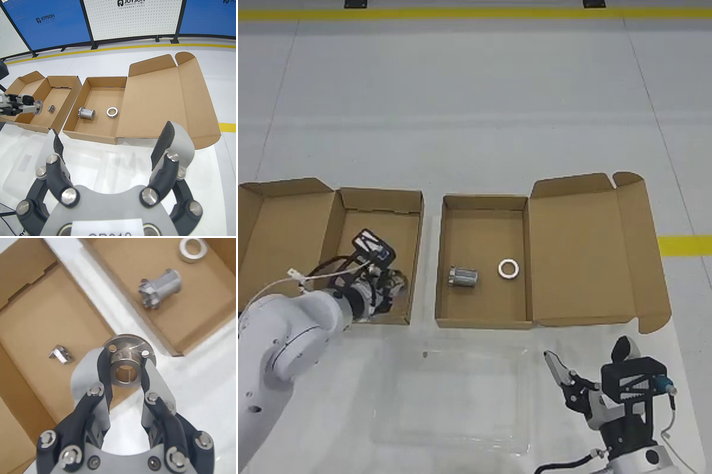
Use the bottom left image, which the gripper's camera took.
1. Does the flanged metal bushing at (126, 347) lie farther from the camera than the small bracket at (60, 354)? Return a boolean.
False
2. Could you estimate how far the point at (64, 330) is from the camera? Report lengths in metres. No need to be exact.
0.29 metres.
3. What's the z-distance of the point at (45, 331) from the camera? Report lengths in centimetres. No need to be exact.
29 centimetres.
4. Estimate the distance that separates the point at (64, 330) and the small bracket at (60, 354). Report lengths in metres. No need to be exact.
0.05 metres.
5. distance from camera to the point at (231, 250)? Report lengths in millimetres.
245 millimetres.
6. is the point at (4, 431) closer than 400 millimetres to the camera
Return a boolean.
True
